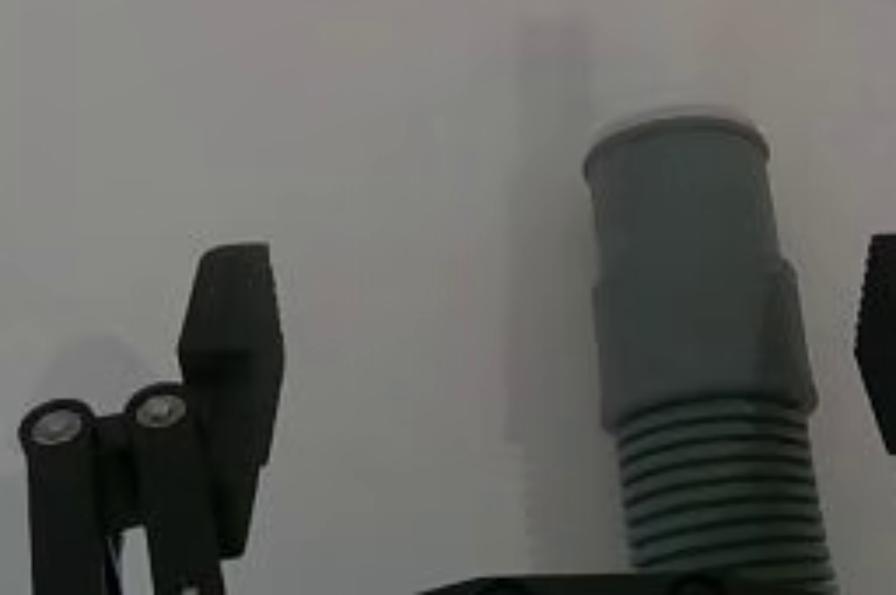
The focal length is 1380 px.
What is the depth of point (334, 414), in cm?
19.1
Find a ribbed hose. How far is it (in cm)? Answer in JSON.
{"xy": [715, 470], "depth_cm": 15.8}
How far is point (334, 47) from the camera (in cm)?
21.7
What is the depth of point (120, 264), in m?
0.201
